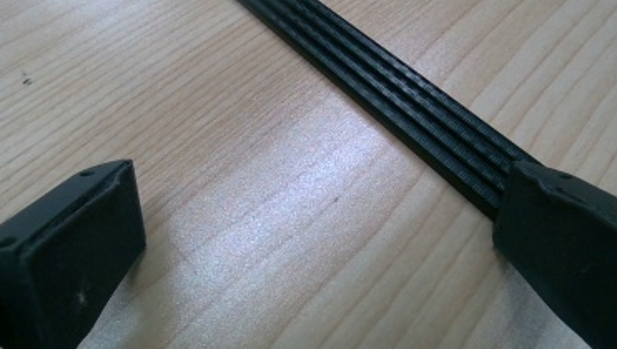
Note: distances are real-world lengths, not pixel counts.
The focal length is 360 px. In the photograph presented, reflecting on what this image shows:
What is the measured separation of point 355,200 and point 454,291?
3.4cm

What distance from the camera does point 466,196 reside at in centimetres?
10.1

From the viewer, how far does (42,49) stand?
11.5cm

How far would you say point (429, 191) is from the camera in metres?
0.101

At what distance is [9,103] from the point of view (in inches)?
4.19

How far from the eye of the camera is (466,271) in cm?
9.2

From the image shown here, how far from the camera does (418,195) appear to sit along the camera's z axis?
10.0 centimetres

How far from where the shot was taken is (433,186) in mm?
101

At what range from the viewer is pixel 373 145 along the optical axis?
106 millimetres

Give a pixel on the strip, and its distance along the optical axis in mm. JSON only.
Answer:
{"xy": [393, 97], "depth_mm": 109}

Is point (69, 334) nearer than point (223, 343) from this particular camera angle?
Yes

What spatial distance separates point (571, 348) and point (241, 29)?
0.129 m

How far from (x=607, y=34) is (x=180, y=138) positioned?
148mm

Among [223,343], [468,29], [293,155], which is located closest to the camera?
[223,343]

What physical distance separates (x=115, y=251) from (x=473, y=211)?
8.8 centimetres

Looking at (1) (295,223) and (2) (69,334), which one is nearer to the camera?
(2) (69,334)

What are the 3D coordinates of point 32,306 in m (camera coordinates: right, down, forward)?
(-0.041, 0.019, 0.051)

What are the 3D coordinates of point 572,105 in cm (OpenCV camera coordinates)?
(8.3, -2.2, 11.5)
